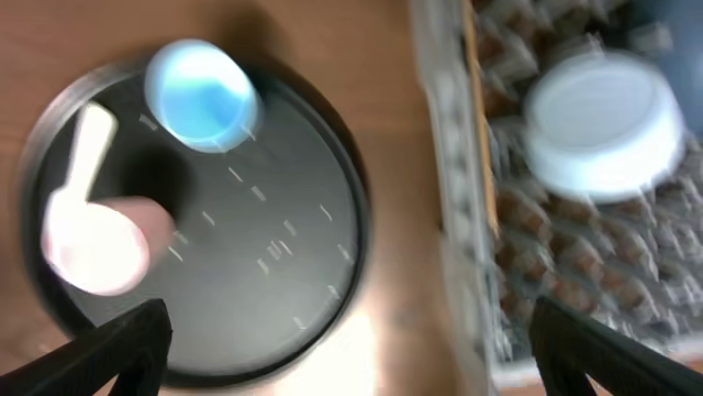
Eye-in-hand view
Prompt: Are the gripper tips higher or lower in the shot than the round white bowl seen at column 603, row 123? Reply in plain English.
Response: In the shot, the gripper tips appear lower than the round white bowl seen at column 603, row 123.

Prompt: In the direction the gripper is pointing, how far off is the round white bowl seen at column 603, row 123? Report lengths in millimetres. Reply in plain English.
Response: The round white bowl seen at column 603, row 123 lies ahead of the gripper tips, along the gripper axis, by 197 mm.

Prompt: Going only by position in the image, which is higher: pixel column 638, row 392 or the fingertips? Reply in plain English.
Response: In the image, the fingertips appear higher than pixel column 638, row 392.

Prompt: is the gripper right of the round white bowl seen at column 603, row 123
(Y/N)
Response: N.

